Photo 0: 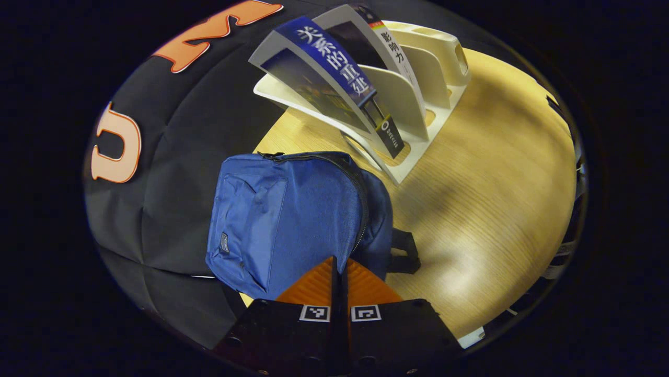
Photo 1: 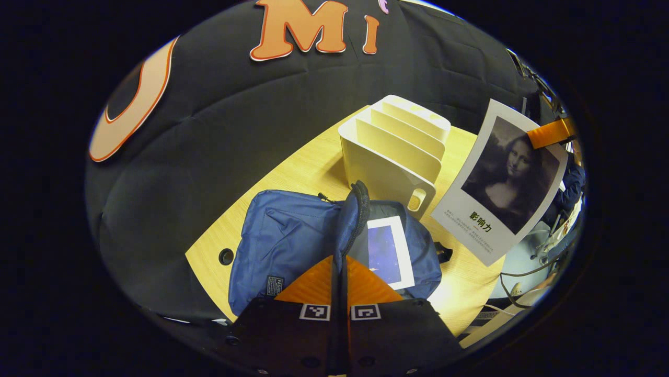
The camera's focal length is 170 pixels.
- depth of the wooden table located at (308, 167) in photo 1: 547 millimeters
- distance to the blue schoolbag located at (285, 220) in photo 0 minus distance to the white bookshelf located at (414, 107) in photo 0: 65 millimeters
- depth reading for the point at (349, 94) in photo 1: 613 millimeters
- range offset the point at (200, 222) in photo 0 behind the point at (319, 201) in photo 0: 341 millimeters
